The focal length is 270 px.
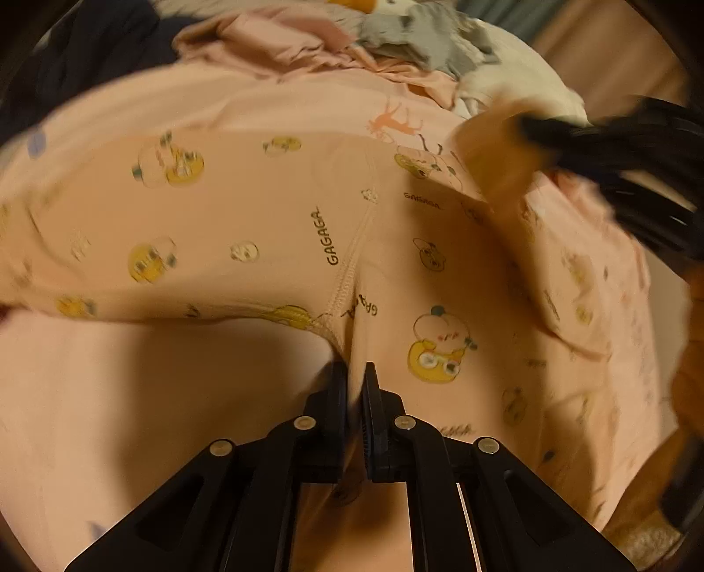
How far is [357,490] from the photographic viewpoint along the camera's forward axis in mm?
91

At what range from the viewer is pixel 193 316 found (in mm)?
99

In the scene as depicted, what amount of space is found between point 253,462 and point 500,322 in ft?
0.554

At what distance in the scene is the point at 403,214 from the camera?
17.2 centimetres

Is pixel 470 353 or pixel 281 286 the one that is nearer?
pixel 281 286

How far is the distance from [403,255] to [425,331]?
0.046m

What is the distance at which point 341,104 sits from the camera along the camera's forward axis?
20.7cm

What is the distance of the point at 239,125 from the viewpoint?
15.4 centimetres

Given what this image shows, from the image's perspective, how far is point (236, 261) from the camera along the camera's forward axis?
116 millimetres

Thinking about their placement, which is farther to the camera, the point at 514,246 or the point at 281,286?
the point at 514,246

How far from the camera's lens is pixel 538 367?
0.536ft

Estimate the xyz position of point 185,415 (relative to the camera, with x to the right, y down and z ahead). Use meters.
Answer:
(-0.063, 0.043, 0.083)

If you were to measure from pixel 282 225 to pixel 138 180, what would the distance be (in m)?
0.099

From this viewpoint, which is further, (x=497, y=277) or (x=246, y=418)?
(x=497, y=277)

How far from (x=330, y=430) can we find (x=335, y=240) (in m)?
0.095

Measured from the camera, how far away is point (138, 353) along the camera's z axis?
0.084m

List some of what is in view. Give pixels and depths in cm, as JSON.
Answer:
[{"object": "pants", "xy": [264, 229], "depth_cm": 12.8}]

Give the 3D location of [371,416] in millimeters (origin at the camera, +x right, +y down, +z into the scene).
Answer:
(6, 37, 83)
